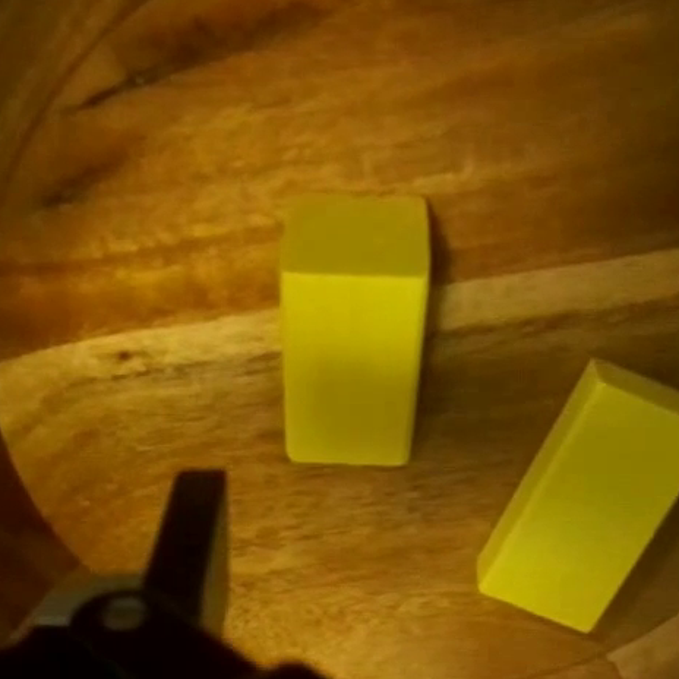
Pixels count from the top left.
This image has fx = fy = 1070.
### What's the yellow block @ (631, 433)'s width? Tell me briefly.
The width of the yellow block @ (631, 433) is 3.1 centimetres.

